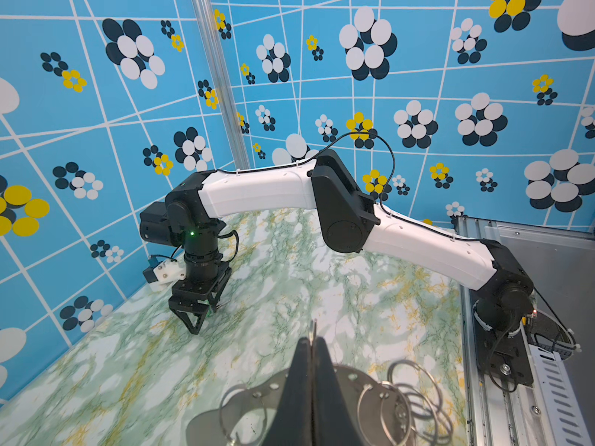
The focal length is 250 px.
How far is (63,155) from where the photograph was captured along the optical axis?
50.2cm

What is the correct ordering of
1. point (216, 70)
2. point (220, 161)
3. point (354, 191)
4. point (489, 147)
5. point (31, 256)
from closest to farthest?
point (354, 191), point (31, 256), point (489, 147), point (216, 70), point (220, 161)

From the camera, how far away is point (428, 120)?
59.9 cm

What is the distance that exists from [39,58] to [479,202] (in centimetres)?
99.5

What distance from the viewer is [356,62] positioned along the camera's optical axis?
1.976ft

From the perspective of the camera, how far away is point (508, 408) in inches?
13.97

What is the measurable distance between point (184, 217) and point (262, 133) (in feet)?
1.786

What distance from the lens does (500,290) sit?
1.140 feet

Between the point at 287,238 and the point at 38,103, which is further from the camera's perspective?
the point at 287,238

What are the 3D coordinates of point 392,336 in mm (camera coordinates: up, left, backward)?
(-192, -174, -457)

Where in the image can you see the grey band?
[356,380]

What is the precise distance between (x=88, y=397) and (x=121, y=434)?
0.342 feet

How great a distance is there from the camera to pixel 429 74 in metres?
0.548

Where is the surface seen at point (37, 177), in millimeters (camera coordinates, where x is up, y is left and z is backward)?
(80, 477, -478)

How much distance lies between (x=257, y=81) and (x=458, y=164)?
0.618m

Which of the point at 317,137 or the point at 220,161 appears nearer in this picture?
the point at 317,137

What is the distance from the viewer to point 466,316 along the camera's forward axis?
0.464 m

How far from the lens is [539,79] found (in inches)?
18.35
